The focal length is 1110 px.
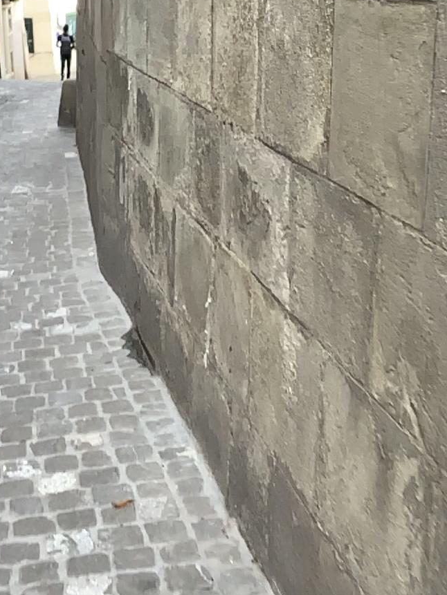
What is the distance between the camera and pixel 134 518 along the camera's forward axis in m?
2.95

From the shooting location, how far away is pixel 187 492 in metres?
3.08

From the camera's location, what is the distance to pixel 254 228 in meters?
2.63

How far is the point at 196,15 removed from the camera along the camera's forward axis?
3048 millimetres

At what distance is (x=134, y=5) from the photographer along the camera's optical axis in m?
3.93

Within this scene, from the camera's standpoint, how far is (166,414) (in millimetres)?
3574

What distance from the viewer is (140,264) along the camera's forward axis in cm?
410

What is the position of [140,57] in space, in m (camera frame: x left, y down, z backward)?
(0.30, -0.86, -3.89)

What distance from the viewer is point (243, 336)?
275 cm

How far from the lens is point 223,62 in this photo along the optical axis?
9.30ft
